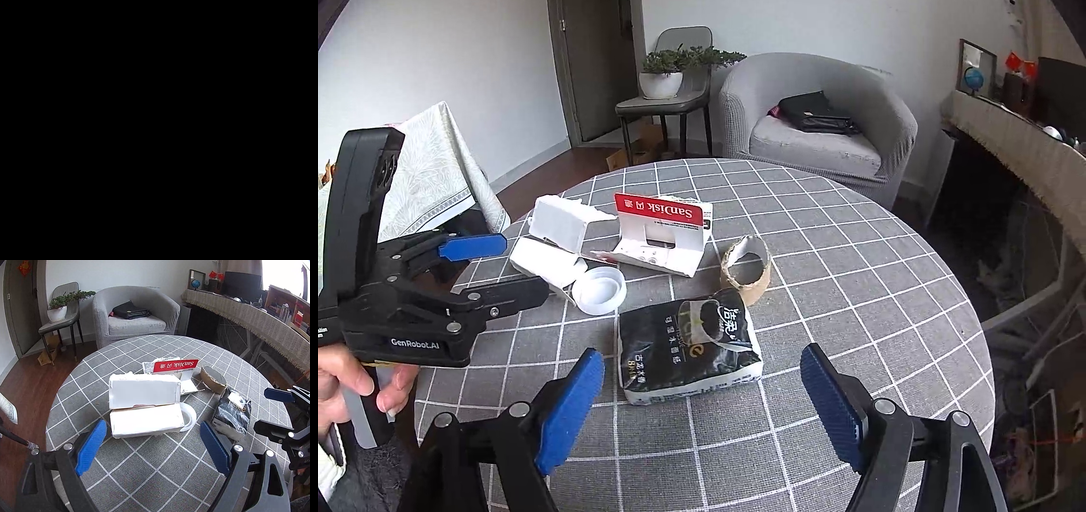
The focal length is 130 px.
Query: Report the point-to-point distance between the spot at (186,373) and the potted plant seen at (58,311).
Result: 132.2 cm.
Query: Report the point-to-point distance between the round grey checked table seen at (153,466) and the white lid seen at (188,417).
Result: 7.7 cm.
Query: Report the point-to-point distance between the grey armchair seen at (134,313) and the black tissue pack seen at (233,418).
Result: 114.2 cm.
